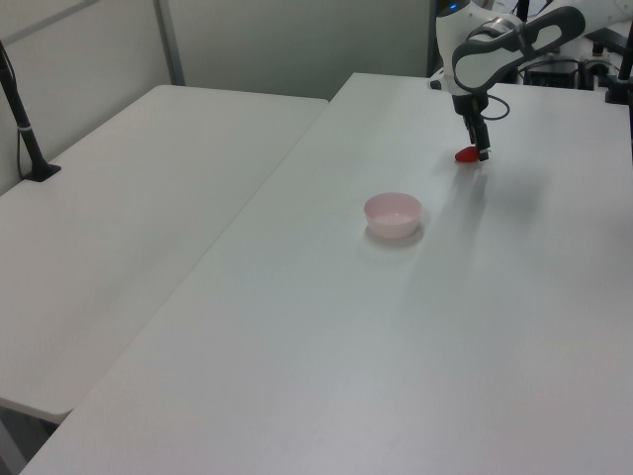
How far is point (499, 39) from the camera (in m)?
1.086
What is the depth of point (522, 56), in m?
1.074
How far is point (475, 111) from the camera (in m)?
1.316
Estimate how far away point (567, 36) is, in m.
1.016
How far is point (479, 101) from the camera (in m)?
1.304
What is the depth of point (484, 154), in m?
1.370
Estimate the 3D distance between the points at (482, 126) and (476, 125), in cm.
2.0
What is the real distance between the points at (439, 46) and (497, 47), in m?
0.188
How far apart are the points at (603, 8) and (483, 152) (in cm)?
43.5
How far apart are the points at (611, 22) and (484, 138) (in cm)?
37.0
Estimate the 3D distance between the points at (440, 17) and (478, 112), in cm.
22.5
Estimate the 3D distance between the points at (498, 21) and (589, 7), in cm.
20.6
